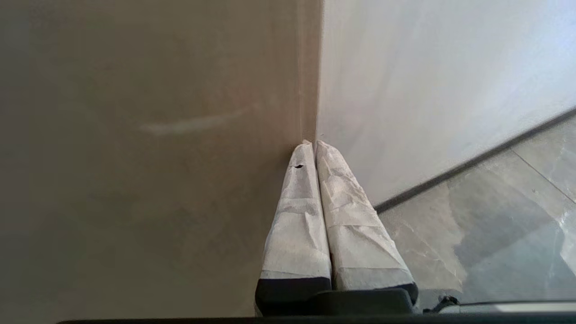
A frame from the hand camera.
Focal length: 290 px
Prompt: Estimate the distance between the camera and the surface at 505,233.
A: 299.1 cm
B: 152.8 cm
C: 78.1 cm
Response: C

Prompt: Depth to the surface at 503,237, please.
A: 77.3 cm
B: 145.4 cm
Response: A

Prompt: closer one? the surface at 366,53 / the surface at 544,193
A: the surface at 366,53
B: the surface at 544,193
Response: A

